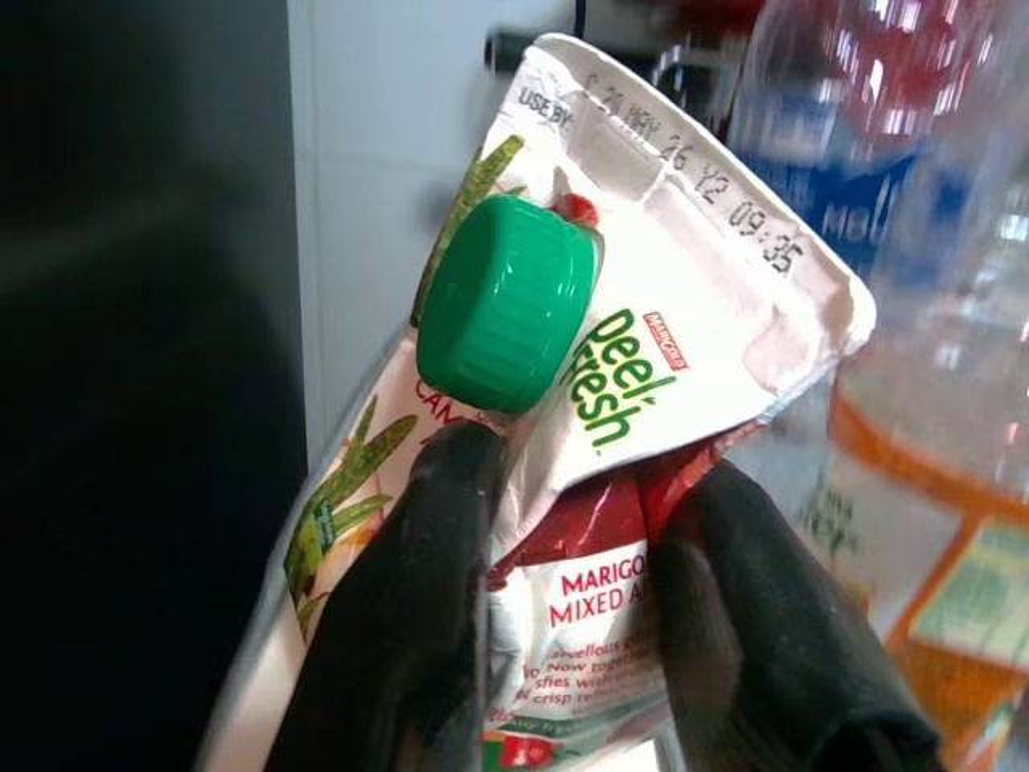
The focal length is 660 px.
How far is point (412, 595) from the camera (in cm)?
6.2
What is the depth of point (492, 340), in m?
0.087
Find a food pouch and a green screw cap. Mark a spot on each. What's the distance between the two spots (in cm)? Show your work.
Food pouch: at (645, 388), depth ≈ 7.7 cm
Green screw cap: at (505, 301), depth ≈ 8.6 cm
Difference in the image plane ≈ 2.0 cm
Depth difference = 8.6 − 7.7 = 0.9 cm
Total distance = √(difference in the image plane² + depth difference²) = √(2.0² + 0.9²) = 2.2 cm
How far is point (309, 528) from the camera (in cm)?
12.3
